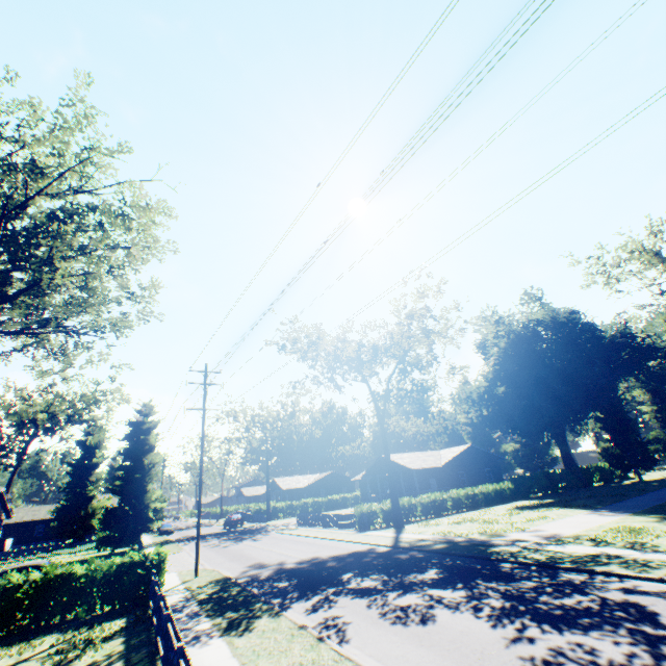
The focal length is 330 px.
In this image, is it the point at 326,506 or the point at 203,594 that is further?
the point at 326,506

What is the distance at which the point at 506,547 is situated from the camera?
15273 mm

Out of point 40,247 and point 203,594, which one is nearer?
point 203,594

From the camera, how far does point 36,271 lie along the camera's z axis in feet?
51.0

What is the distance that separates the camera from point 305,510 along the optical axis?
57.2 m

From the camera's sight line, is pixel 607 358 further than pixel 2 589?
Yes

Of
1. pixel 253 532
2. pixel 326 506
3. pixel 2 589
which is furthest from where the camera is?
pixel 326 506

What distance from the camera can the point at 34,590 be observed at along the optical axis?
1321 centimetres

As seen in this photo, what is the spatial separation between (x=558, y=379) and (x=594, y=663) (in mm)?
41363

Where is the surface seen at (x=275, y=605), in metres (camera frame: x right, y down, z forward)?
(-1.97, 9.30, 11.38)

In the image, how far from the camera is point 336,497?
60844 millimetres

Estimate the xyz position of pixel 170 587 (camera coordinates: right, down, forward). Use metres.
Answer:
(-7.79, 12.17, 15.93)

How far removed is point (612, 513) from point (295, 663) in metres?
23.5

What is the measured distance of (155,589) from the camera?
11562mm

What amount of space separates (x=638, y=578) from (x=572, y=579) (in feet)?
5.57

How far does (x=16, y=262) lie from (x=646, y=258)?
39.6 metres

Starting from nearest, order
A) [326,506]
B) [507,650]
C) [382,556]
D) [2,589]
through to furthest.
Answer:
1. [507,650]
2. [2,589]
3. [382,556]
4. [326,506]

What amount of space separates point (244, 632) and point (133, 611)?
23.1ft

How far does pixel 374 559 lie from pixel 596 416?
43.4 metres

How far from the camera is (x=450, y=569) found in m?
13.3

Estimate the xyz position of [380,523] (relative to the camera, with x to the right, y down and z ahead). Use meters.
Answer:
(4.04, 16.28, 28.39)

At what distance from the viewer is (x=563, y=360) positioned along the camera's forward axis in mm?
41312

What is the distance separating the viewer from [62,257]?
15430 millimetres
